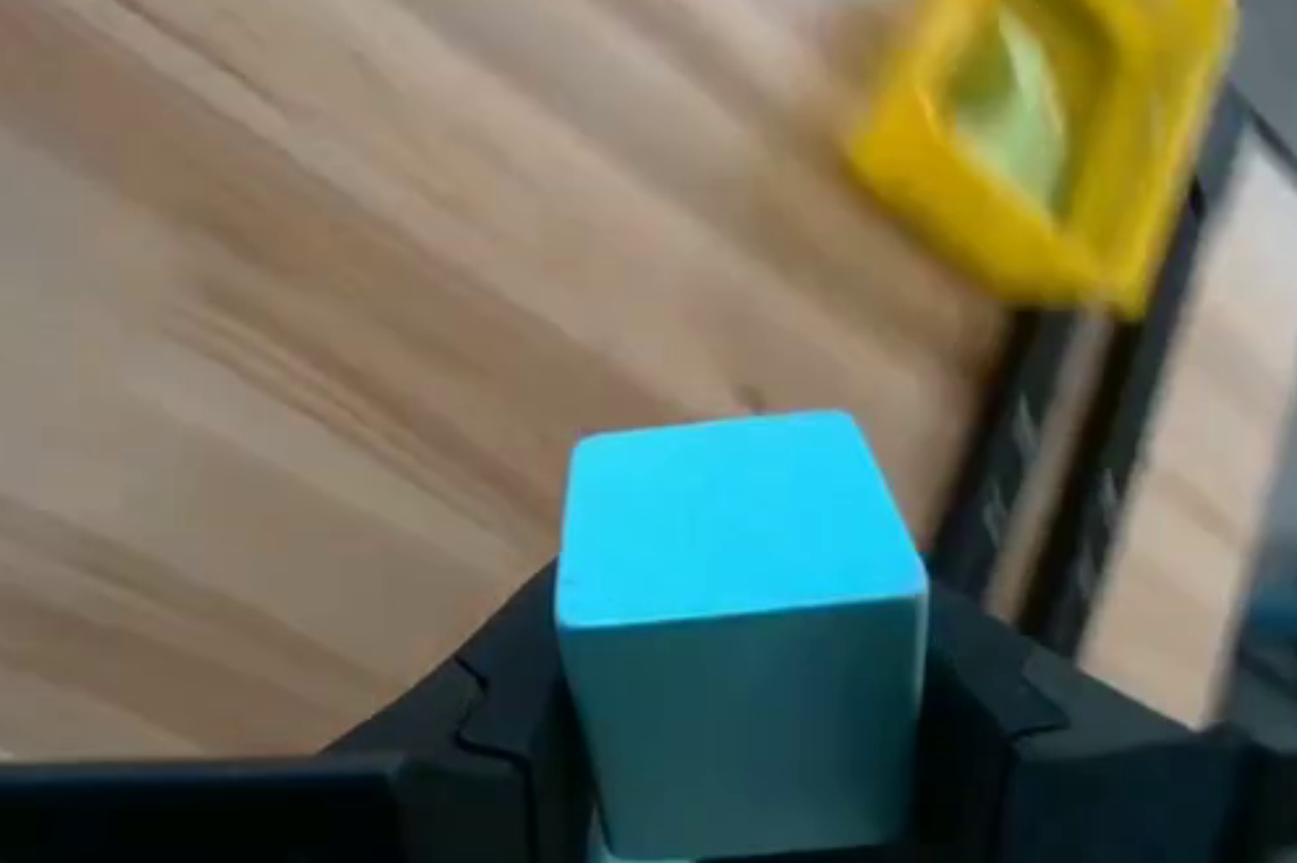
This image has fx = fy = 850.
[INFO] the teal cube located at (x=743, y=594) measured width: 3.1cm
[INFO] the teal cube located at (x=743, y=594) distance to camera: 7.2cm
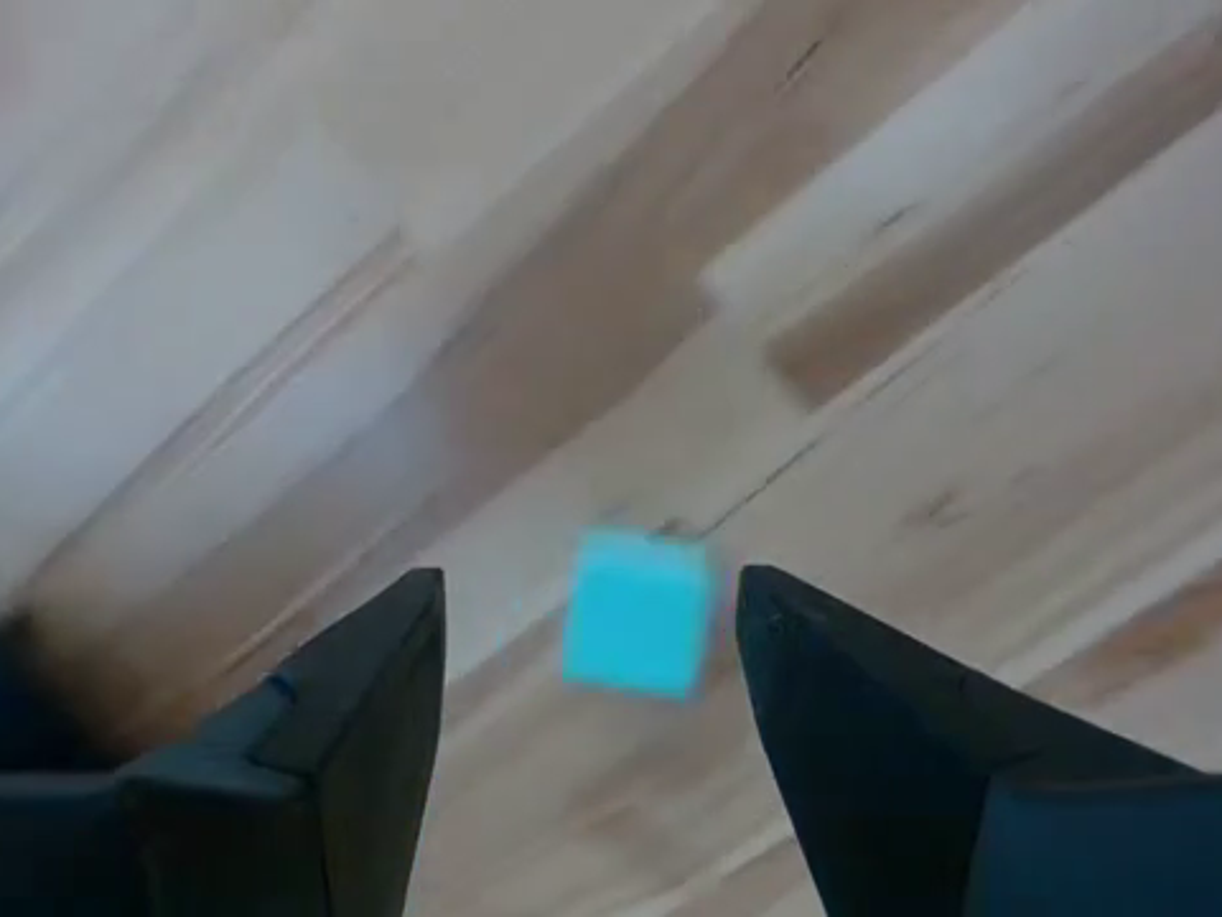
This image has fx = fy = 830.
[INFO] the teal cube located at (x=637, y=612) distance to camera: 18.3cm
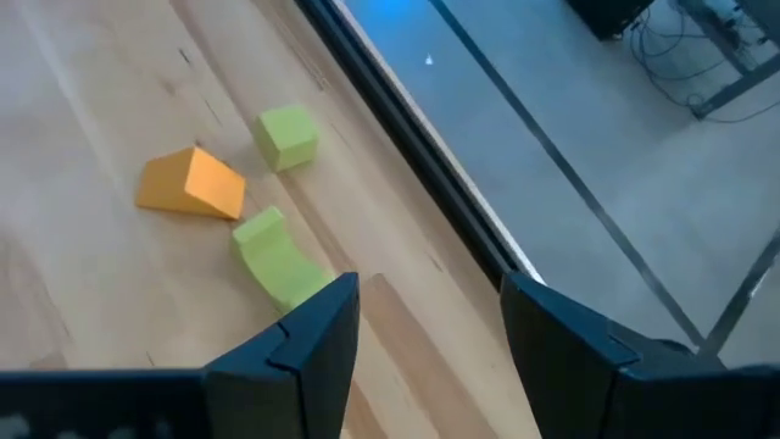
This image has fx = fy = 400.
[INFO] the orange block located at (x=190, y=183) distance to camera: 21.8cm
